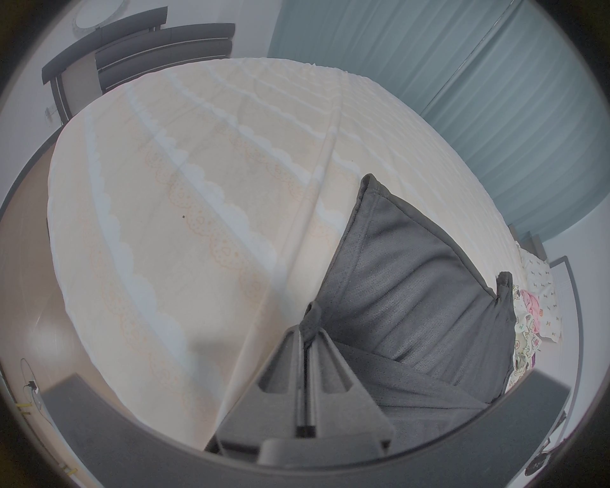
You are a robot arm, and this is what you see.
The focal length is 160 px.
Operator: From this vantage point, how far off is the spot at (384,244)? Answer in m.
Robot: About 0.139m.
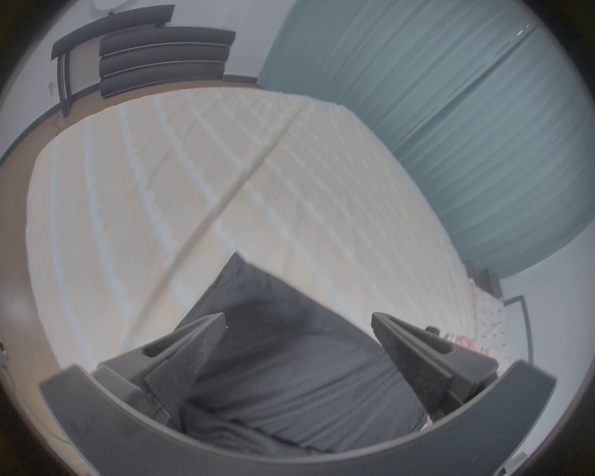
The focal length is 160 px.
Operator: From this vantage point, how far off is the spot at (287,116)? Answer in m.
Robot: About 0.417m.
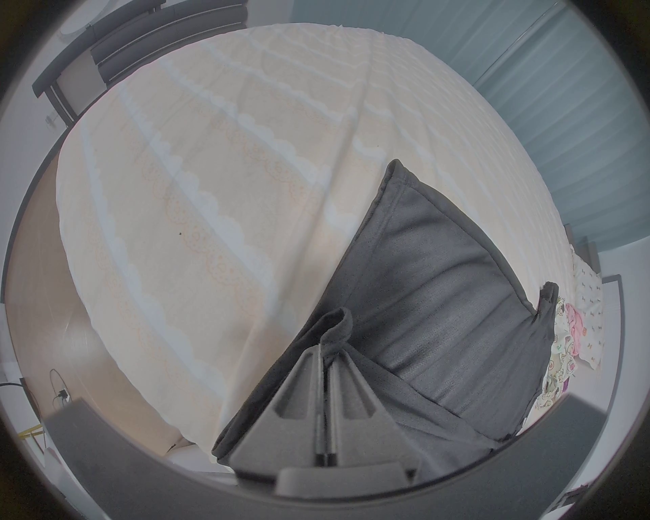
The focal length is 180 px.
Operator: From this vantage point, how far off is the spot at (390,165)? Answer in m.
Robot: About 0.149m.
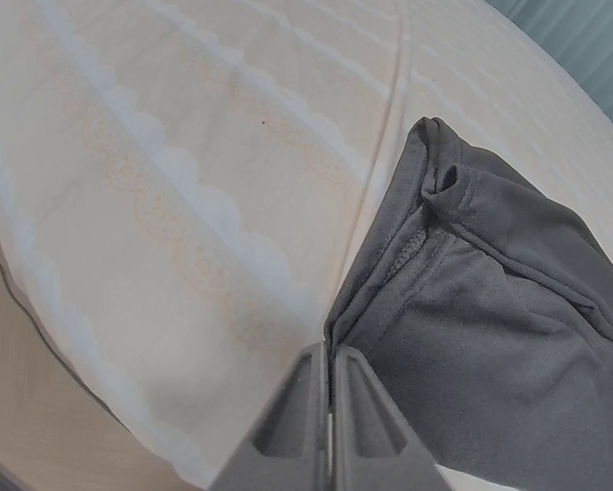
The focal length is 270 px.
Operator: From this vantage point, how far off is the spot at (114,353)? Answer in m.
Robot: About 0.090m.
